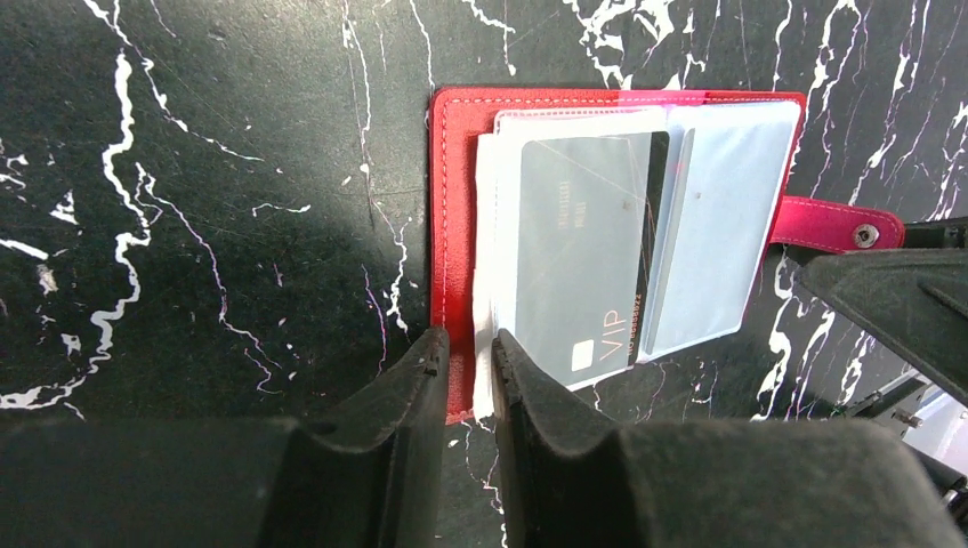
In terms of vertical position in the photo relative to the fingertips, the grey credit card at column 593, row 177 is further up.
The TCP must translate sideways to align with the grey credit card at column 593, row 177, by 3.7 cm to the right.
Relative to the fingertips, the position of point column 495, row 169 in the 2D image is higher.
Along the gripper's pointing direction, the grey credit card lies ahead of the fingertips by 3.5 cm.
